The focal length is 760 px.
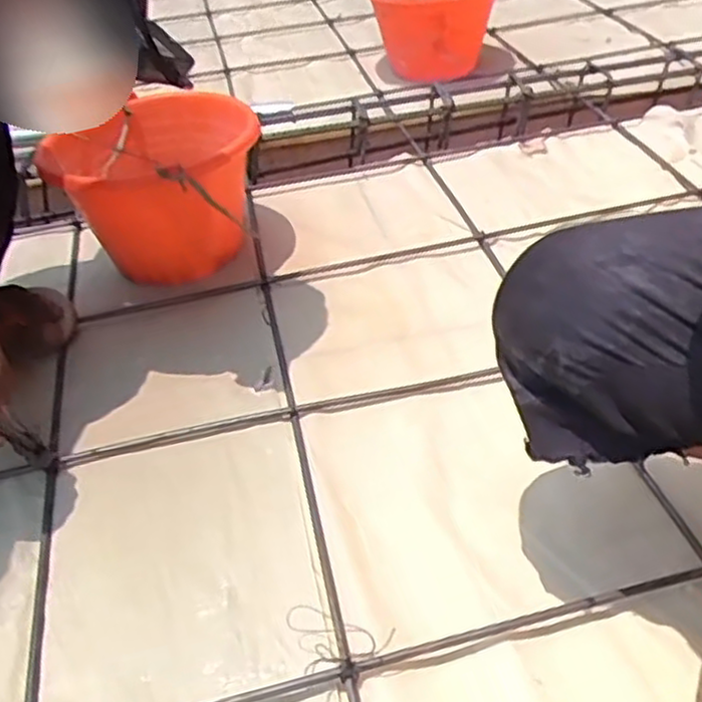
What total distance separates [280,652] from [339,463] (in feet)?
0.601

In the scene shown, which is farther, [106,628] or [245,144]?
[245,144]

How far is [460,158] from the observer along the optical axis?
3.517ft

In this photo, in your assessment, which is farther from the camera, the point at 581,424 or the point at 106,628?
the point at 106,628

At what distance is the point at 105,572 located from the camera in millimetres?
581

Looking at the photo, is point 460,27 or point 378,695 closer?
point 378,695

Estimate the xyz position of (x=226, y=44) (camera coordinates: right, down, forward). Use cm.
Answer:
(-22.2, -54.6, 135.0)

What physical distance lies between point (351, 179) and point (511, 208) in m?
0.225

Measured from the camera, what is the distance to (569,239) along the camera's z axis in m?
0.448

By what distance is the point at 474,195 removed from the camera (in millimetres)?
980

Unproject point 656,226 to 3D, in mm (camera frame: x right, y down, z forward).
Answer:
(171, -70, 423)

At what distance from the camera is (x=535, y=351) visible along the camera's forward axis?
0.428 m

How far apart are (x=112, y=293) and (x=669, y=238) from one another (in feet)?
1.971

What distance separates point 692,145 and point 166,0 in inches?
39.19

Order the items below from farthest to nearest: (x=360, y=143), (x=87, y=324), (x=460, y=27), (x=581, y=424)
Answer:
(x=460, y=27) > (x=360, y=143) > (x=87, y=324) > (x=581, y=424)

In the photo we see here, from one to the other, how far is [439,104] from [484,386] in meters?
0.582

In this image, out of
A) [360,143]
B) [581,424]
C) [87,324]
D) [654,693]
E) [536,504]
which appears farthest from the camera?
[360,143]

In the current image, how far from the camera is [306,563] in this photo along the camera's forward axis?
0.581 m

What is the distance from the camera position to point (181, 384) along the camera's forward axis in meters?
0.735

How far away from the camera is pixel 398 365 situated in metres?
0.757

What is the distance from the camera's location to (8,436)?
0.593m

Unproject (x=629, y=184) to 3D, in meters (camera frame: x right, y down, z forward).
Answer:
(0.360, -0.216, 0.976)

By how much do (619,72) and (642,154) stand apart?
24.4 cm
